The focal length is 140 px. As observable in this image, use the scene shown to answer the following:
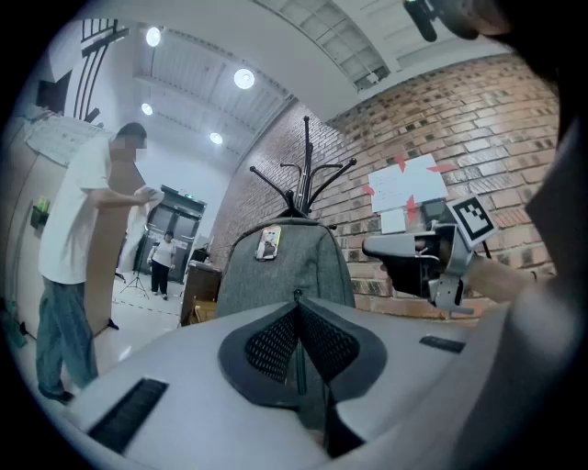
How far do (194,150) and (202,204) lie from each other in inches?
76.15

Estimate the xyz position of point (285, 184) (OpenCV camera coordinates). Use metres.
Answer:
(-0.089, -0.456, 1.221)

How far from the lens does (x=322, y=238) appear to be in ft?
0.82

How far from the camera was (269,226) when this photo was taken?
27.2 cm

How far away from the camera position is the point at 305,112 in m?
1.55

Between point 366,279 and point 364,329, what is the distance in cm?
48.7

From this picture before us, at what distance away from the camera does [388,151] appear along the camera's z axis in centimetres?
53.9

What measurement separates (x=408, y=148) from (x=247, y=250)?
0.76 m

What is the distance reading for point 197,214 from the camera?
3.81m

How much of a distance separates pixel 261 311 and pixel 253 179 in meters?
2.40

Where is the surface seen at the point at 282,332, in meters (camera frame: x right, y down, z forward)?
(-0.009, 0.068, 0.083)

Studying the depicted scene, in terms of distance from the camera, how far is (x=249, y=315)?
0.271 ft

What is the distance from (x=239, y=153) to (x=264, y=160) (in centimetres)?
329.8

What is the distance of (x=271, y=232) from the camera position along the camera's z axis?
25.7cm

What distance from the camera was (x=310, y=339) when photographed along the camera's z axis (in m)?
0.09

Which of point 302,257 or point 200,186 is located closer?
point 302,257

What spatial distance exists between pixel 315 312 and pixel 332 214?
662mm

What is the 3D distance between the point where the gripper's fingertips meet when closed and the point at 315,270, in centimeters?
11.3

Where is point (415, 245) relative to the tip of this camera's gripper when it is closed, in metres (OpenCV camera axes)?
(0.143, -0.039, 0.031)

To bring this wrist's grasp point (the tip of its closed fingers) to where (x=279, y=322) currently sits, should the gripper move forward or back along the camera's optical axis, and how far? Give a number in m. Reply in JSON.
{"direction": "back", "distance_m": 0.029}

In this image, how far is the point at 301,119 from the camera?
1536mm

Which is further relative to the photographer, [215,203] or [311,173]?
[215,203]

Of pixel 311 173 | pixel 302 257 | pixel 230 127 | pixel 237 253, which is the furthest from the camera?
pixel 230 127

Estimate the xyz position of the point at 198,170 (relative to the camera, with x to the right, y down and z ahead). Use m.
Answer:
(-3.123, -2.074, 3.748)

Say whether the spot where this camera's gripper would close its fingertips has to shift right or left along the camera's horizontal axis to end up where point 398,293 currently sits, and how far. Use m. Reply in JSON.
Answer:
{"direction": "right", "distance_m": 0.330}

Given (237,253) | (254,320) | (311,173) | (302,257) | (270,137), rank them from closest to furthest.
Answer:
(254,320)
(302,257)
(237,253)
(311,173)
(270,137)

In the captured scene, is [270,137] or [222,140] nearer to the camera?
[270,137]
